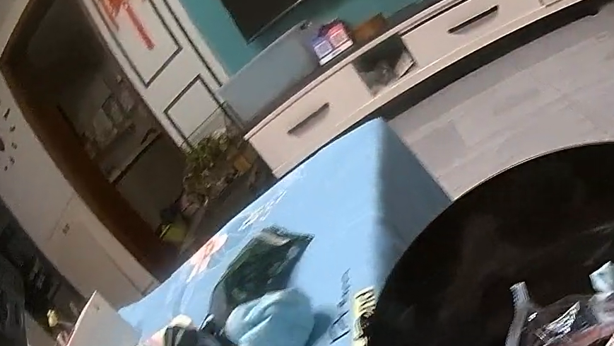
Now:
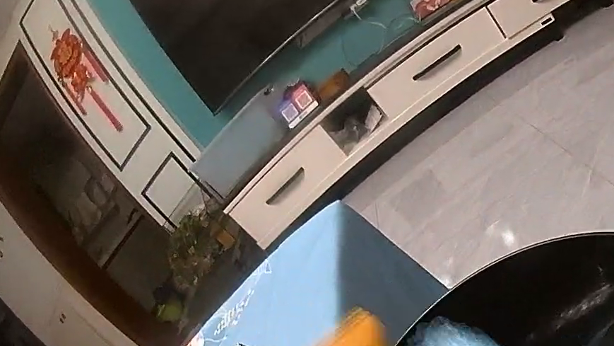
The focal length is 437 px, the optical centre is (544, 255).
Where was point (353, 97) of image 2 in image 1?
[387, 42]
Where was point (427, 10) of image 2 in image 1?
out of view
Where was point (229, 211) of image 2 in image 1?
[249, 137]
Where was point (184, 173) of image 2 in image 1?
[208, 96]
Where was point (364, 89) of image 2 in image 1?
[399, 35]
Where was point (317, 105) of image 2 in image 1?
[351, 44]
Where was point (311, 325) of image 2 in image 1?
[347, 213]
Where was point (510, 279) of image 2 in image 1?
[541, 174]
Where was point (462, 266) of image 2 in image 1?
hidden
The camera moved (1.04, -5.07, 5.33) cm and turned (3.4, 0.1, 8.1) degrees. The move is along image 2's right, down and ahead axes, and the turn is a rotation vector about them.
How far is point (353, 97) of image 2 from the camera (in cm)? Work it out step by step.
Match in image 1: (387, 42)
Lens distortion: too large to triangulate
Depth by eye: about 162.7 cm
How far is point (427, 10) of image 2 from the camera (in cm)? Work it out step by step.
Match in image 1: out of view, so can't triangulate
Depth by eye: about 173.7 cm
